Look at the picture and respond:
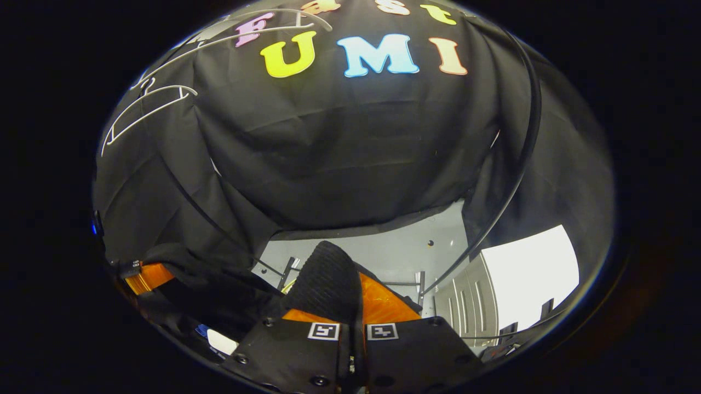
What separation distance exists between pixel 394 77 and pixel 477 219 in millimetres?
1115

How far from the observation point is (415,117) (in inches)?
27.76

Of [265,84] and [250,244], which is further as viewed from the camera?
[250,244]

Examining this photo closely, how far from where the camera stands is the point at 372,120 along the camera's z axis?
72.8cm

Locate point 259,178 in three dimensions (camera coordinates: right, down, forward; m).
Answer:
(-0.543, -0.155, 0.921)

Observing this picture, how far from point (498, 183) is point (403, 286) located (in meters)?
0.88

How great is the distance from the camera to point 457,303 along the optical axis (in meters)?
0.43

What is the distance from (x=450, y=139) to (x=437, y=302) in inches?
37.08

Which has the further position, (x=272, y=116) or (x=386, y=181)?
(x=386, y=181)

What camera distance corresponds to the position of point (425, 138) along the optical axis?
78.0cm

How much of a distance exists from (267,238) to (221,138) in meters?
0.85

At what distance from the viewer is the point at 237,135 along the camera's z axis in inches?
29.03

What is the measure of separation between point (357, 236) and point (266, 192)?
0.67m

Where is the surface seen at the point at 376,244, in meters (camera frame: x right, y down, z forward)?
(0.154, 0.313, 1.074)

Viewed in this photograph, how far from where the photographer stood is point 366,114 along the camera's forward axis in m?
0.71

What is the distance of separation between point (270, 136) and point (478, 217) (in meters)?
1.40

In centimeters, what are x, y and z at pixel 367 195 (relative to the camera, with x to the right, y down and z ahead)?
(9.2, -3.9, 103.2)

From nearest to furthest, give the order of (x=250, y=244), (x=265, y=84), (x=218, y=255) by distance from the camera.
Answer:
(x=265, y=84) < (x=218, y=255) < (x=250, y=244)

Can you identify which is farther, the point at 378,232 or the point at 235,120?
the point at 378,232

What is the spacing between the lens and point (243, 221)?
1.00 meters

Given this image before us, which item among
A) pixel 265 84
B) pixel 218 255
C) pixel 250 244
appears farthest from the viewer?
pixel 250 244

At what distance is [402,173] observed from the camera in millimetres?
930

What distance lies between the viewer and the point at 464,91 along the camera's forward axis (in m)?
0.56
